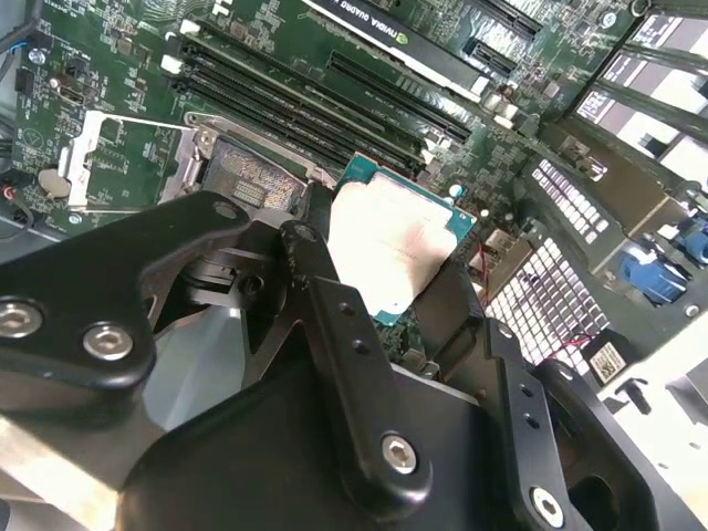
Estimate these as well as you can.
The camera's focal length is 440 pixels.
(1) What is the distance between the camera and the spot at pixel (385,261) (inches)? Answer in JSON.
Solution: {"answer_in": 5.8}
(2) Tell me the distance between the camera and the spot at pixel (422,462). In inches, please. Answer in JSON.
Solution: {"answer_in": 2.5}
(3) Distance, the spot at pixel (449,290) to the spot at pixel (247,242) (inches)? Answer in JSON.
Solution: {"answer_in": 2.6}
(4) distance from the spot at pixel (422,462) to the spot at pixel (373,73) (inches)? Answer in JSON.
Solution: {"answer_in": 8.8}
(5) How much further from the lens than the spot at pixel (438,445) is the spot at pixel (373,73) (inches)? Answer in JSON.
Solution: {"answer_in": 6.6}
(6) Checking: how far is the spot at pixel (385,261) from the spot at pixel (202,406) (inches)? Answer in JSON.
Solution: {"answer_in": 6.8}
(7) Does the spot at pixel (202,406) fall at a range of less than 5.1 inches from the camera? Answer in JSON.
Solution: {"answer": false}
